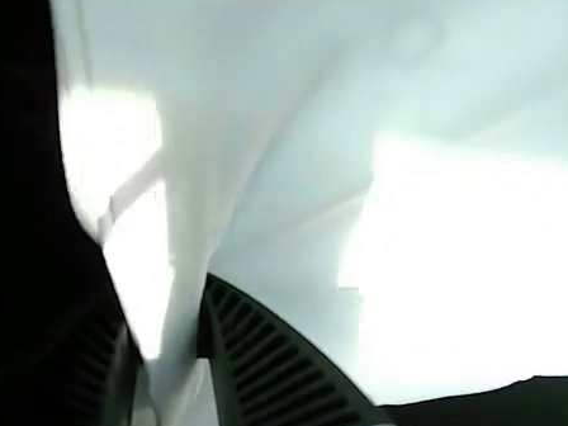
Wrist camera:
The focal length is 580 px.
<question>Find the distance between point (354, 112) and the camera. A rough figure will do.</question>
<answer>Approximately 16 centimetres.</answer>
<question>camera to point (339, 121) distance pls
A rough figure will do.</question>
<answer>Approximately 16 centimetres.</answer>
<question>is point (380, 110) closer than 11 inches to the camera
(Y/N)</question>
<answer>Y.</answer>
